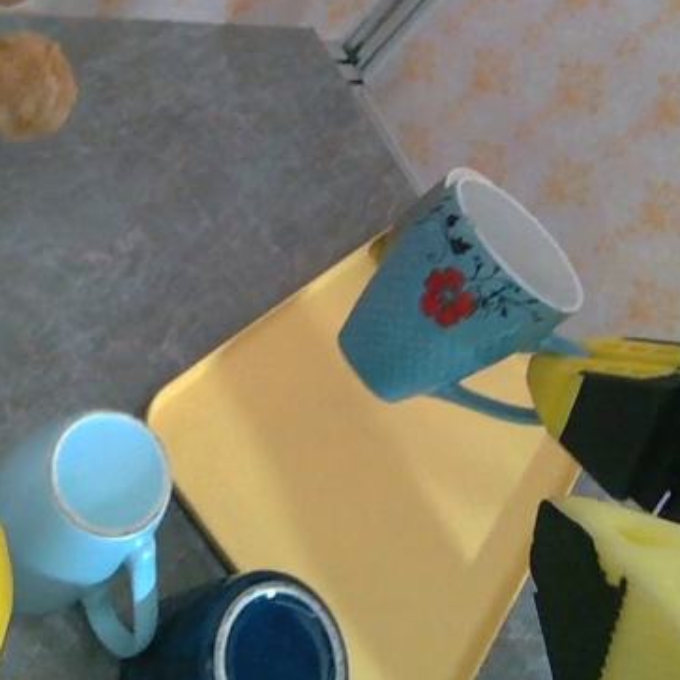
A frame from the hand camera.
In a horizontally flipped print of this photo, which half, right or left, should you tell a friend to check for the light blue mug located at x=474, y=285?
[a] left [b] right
a

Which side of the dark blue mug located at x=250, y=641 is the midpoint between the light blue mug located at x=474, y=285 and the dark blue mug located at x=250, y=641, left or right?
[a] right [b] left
a

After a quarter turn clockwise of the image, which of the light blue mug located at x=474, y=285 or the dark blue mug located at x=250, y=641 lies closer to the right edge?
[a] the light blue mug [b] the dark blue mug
a

